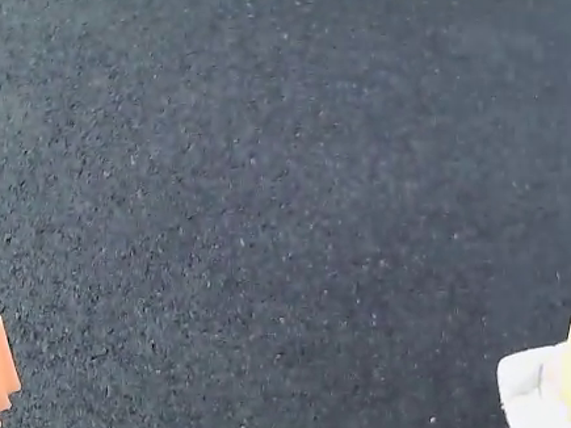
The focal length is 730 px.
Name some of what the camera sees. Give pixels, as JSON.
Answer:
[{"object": "pale towel", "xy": [536, 405]}]

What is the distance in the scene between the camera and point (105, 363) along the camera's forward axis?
0.21m

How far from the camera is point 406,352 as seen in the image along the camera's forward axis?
0.22 metres

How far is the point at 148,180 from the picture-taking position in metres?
0.24

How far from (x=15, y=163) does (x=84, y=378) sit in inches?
3.19

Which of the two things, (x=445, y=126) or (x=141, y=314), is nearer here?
(x=141, y=314)

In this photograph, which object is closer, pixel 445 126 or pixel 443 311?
pixel 443 311

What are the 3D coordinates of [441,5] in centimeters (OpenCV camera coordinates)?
(6.6, -8.7, 28.8)

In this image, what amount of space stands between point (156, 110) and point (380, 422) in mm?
130

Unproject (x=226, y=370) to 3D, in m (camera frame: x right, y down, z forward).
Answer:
(-0.018, 0.047, 0.214)

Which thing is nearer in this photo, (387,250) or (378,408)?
(378,408)

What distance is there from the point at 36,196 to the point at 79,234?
2.2 centimetres

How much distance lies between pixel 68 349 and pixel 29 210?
0.05m

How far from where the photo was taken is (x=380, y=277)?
0.23 m

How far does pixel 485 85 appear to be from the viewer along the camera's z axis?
0.27 m

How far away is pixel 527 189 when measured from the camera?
0.825 ft

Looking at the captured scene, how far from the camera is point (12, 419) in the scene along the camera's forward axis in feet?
0.65

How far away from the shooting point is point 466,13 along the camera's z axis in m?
0.29
